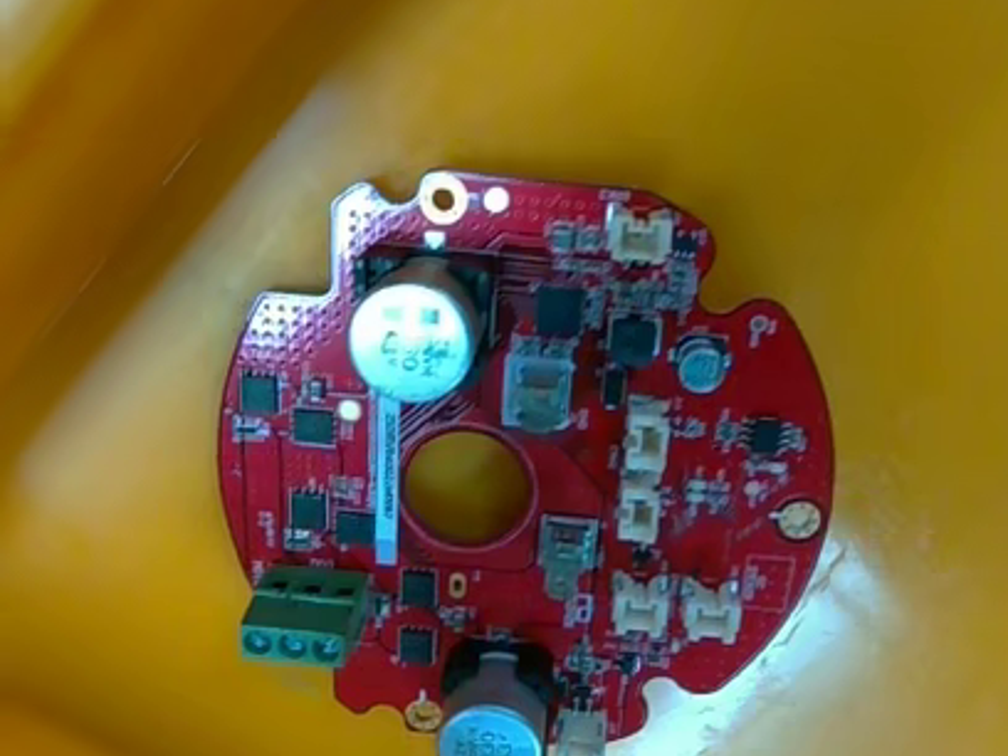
Input: the round red circuit board how wide
Roughly is fine. Spell it out.
Output: four inches
